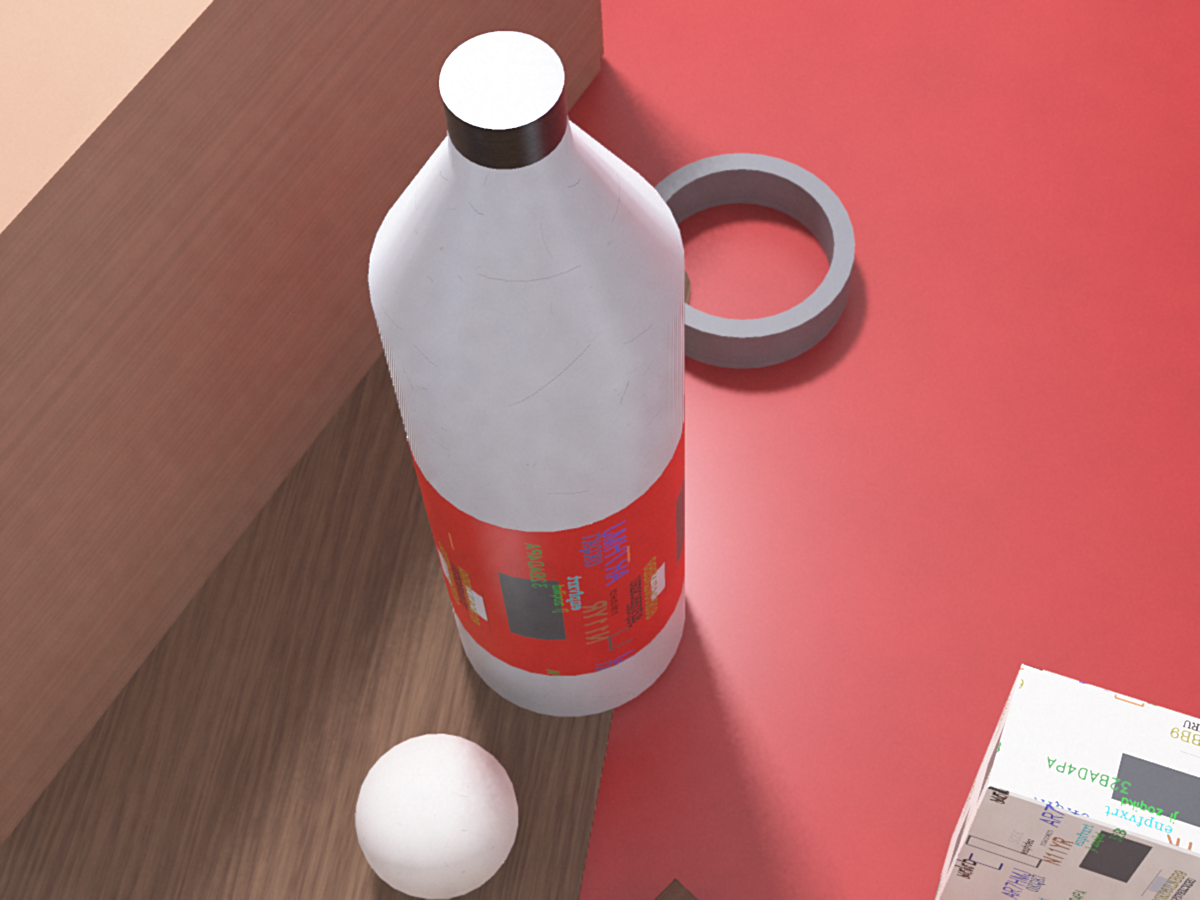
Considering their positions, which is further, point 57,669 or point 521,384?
point 57,669

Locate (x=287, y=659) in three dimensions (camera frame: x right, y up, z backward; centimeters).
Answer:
(-12.0, -8.0, -71.8)

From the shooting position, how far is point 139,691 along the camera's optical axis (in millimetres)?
714

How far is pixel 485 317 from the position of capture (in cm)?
48.6

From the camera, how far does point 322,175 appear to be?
2.198ft

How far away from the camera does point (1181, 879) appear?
523 millimetres

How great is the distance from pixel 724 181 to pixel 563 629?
0.252 m

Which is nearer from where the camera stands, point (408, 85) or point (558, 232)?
point (558, 232)

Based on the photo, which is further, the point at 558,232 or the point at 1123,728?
the point at 1123,728

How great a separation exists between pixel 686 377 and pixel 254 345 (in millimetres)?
186

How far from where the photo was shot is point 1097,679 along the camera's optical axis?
0.703 meters

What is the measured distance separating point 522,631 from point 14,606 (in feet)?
0.553

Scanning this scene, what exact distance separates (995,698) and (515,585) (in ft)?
0.677

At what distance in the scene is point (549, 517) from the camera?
558 mm

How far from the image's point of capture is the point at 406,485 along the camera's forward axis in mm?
752

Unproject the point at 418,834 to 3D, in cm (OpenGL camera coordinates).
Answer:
(-6.1, -12.9, -62.7)

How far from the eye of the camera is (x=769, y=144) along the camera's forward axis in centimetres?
83.1
